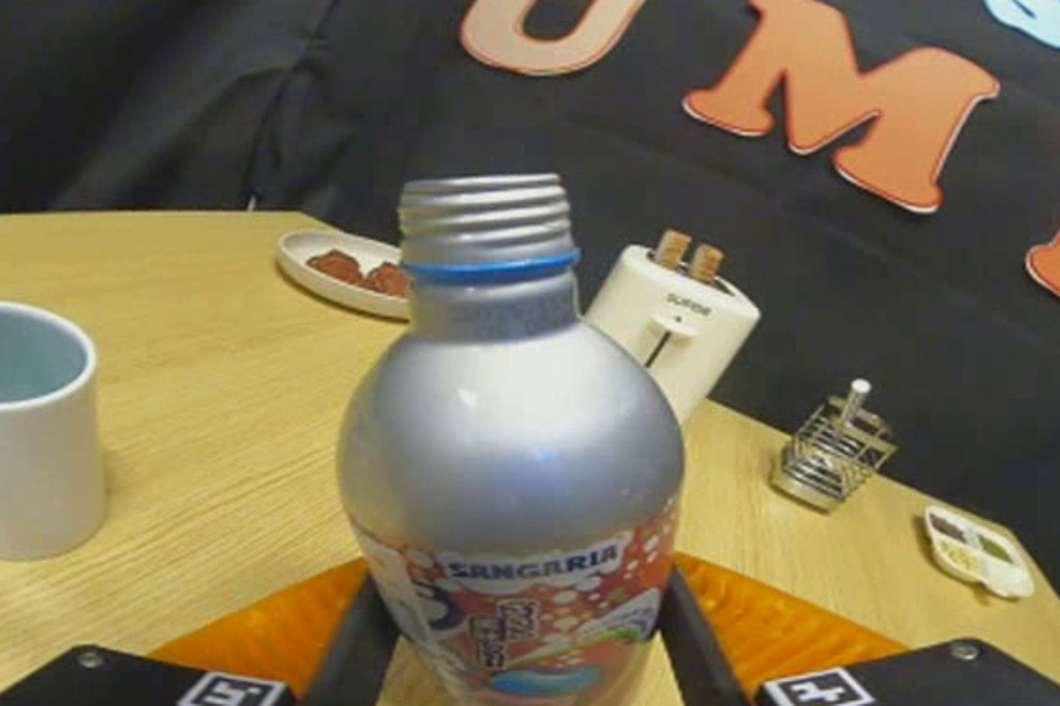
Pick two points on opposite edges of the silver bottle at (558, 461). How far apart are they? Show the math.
Physical size ≈ 6.3 cm
Endpoints: (341, 430), (683, 479)
Apparent size = √((683 - 341)² + (479 - 430)²) = 345 px
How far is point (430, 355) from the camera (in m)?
0.103
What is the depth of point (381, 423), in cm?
10.3
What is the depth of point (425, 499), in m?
0.096
